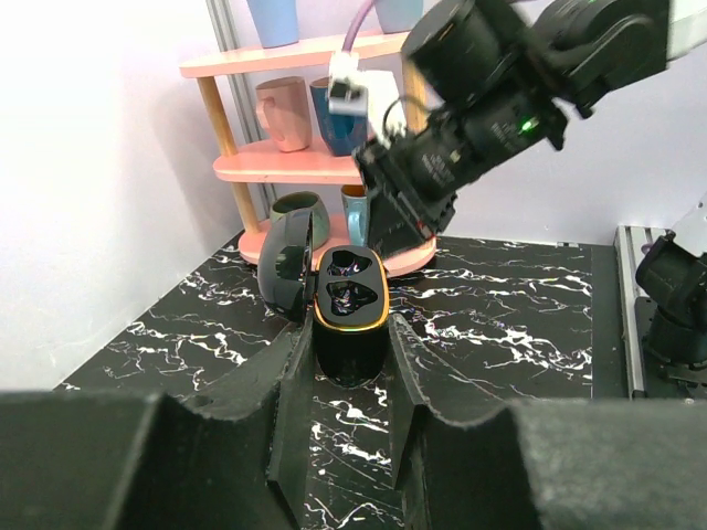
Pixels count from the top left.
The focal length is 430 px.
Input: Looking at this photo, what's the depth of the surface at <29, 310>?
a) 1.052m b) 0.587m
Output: b) 0.587m
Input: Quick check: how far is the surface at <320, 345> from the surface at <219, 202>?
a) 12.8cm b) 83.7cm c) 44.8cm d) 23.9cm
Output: b) 83.7cm
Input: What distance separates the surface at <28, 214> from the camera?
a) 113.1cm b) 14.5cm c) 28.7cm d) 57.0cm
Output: d) 57.0cm
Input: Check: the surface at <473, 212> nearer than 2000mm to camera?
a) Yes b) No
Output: a) Yes
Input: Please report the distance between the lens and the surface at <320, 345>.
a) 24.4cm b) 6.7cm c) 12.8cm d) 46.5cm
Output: c) 12.8cm
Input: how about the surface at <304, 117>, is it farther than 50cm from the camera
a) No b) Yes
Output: b) Yes
